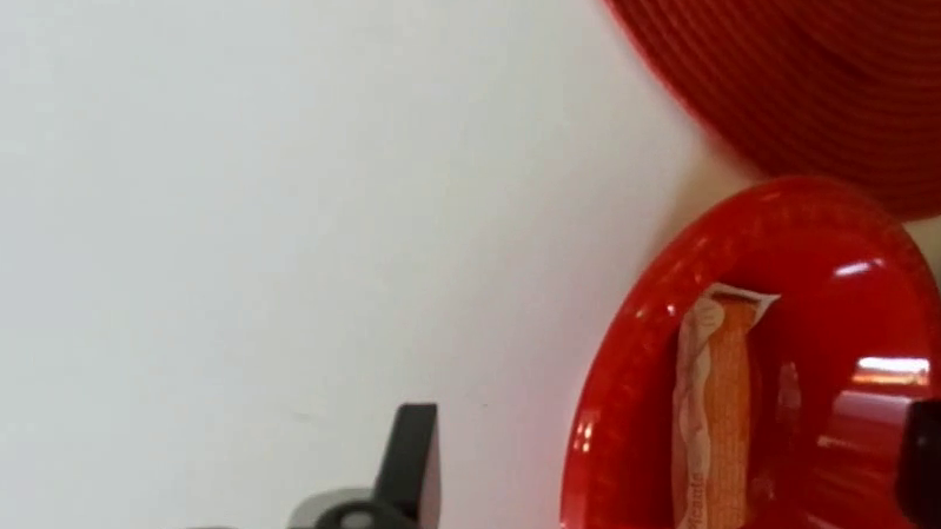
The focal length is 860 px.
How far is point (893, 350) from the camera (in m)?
0.259
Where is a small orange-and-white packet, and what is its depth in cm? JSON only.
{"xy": [713, 374], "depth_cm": 25.7}
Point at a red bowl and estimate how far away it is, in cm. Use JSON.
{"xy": [796, 240], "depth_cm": 22.5}
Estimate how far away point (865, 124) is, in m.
0.286
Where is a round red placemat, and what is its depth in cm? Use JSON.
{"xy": [880, 32], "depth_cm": 28.2}
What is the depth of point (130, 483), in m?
0.184
